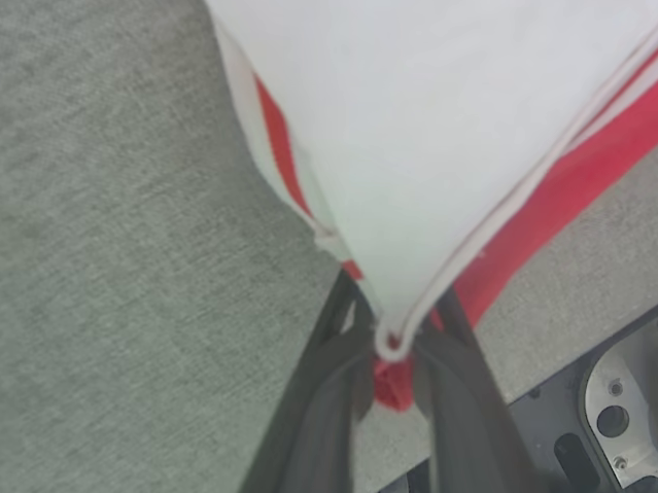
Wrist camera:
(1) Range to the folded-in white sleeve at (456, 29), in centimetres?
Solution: 10.4 centimetres, roughly.
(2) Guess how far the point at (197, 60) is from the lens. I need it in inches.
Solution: The camera is 4.6 inches from the point at (197, 60).
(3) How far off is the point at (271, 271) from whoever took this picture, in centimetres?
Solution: Its depth is about 12.8 centimetres.
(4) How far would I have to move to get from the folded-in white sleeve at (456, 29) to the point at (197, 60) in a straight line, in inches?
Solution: Roughly 2.3 inches.
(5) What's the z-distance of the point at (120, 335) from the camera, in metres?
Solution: Roughly 0.130 metres from the viewpoint.
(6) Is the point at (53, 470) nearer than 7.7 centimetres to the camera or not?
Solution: No
